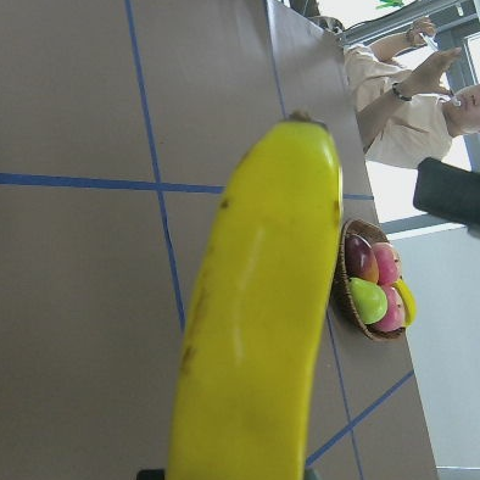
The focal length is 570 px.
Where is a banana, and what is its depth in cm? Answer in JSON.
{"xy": [262, 289], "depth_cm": 13.3}
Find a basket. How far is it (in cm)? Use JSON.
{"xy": [370, 232], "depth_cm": 113.5}
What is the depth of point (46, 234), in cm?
52.8
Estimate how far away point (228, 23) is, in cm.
92.1
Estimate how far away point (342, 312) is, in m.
1.010
